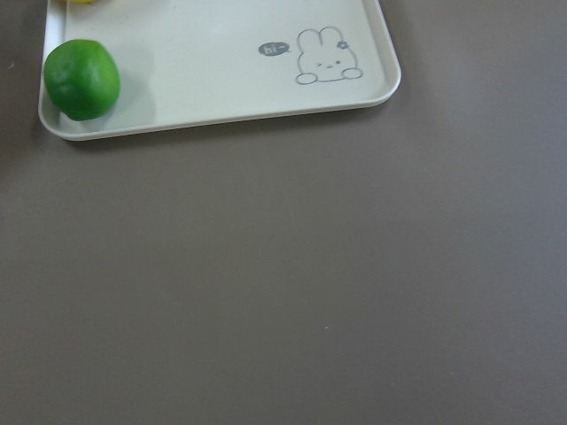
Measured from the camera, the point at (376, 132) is 35.1 cm away.
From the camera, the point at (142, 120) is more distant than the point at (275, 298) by 5.1 cm.
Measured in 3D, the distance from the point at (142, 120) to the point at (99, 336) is 17.7 cm.
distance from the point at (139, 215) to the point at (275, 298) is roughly 12.5 cm
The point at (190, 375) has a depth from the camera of 28.1 cm.
